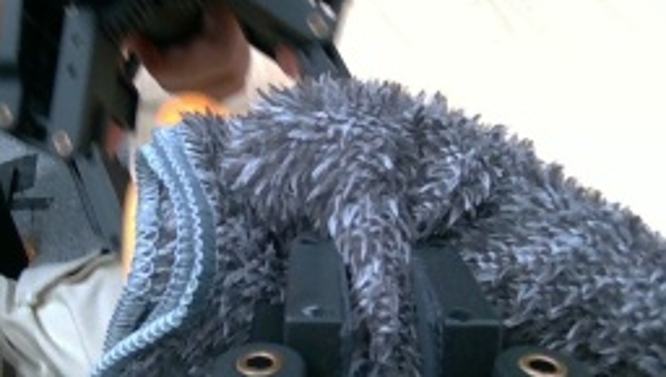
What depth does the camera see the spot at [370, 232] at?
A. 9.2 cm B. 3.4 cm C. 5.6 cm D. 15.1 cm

A

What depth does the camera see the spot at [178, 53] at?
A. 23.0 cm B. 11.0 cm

A

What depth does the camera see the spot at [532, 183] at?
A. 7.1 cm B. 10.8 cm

B

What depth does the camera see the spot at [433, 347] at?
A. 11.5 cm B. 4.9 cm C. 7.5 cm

C

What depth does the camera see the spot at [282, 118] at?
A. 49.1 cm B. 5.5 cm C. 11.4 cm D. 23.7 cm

C

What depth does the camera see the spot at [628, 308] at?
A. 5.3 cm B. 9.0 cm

B

